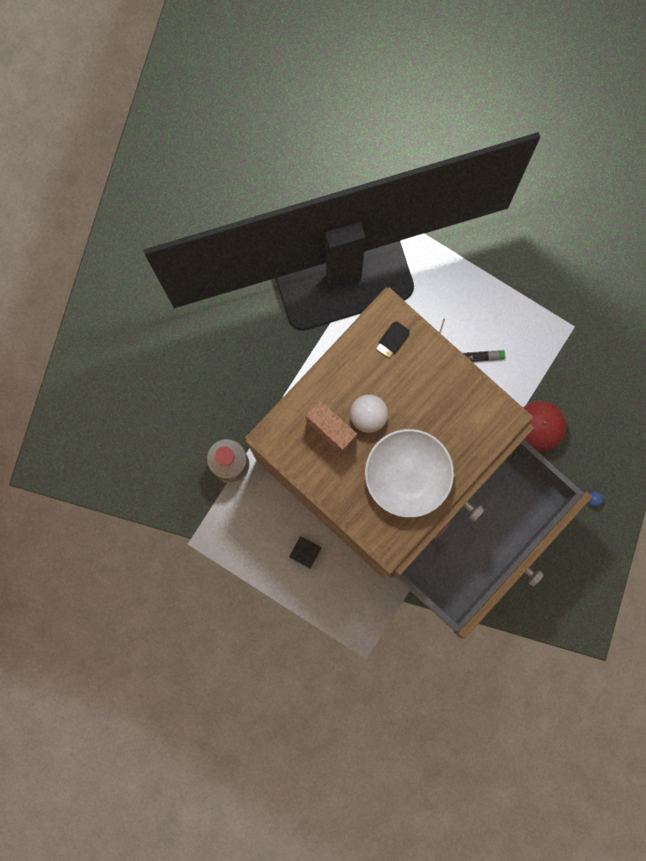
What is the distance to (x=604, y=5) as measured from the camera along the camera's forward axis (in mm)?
2379

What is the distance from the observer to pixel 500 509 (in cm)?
216.5

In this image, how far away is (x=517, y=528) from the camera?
7.090ft

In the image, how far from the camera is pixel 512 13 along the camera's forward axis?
2.379 meters

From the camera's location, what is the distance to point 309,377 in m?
1.990

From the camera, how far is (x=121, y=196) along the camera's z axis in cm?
234.3

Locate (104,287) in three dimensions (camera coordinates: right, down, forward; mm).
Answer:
(-369, -242, 2324)

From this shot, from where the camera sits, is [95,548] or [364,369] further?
[95,548]

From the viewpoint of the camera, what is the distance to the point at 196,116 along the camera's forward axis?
7.742ft

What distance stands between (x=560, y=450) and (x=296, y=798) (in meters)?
1.224

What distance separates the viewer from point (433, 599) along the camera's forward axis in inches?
84.58

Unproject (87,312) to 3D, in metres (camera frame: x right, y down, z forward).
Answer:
(-0.398, -0.199, 2.319)

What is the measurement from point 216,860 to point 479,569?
1.286 metres

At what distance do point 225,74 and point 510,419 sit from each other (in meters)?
0.836

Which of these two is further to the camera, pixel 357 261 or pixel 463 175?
pixel 357 261

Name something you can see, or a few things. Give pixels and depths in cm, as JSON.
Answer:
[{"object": "monitor", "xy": [340, 237], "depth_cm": 204.5}, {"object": "box", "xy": [330, 427], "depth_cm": 190.9}]

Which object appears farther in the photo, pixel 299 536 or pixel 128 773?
pixel 128 773

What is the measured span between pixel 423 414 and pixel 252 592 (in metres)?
1.274
